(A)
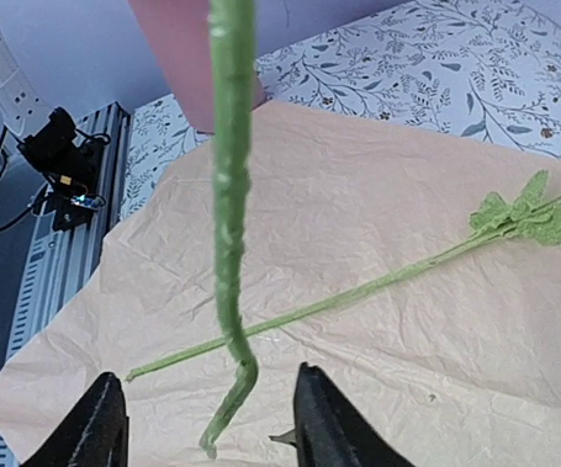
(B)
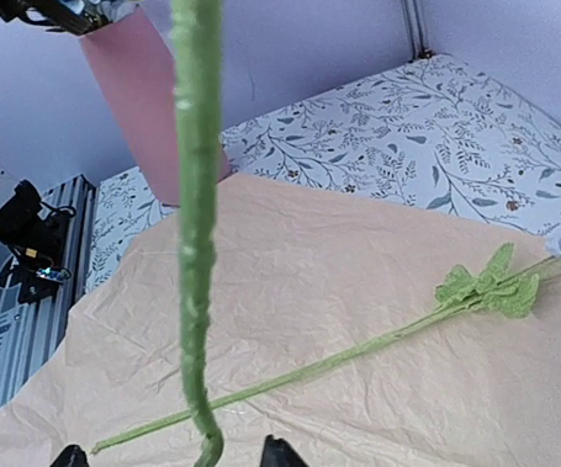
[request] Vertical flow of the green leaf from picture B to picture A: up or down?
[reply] up
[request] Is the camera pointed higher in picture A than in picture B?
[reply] no
